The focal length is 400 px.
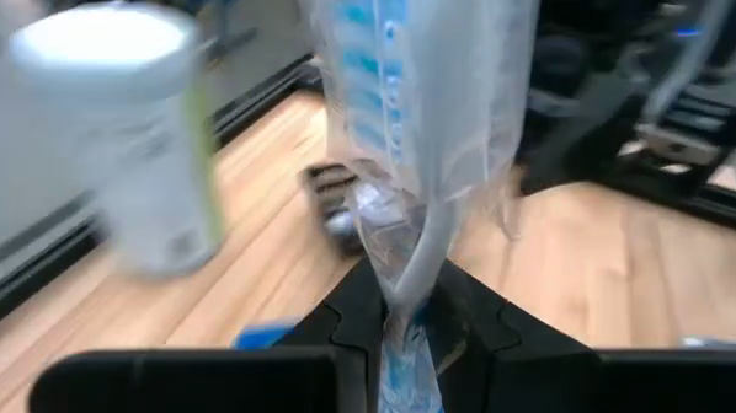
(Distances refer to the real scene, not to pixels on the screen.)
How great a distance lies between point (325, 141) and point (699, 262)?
0.502 metres

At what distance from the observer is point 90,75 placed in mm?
244

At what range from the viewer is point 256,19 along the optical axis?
10.366 ft

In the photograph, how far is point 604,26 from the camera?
0.208 metres

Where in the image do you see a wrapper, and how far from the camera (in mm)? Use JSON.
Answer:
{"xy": [403, 386], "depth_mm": 99}

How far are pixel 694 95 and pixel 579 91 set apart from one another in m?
0.051

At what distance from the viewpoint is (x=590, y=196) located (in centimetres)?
55.8

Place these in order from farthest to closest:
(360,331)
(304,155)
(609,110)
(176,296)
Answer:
(304,155) > (176,296) > (609,110) > (360,331)

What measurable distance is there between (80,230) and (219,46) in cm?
271.2

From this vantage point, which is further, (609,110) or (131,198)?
(131,198)

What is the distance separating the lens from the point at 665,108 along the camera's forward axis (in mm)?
204

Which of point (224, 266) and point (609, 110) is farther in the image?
point (224, 266)

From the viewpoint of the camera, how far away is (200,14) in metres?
2.936

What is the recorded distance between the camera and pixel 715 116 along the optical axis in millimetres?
193

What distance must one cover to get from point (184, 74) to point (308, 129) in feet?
1.041

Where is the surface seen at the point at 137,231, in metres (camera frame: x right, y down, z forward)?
(-0.194, 0.021, 0.332)

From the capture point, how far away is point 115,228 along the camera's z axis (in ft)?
1.078

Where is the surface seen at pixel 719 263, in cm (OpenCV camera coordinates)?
(43.4, 7.1, 48.8)
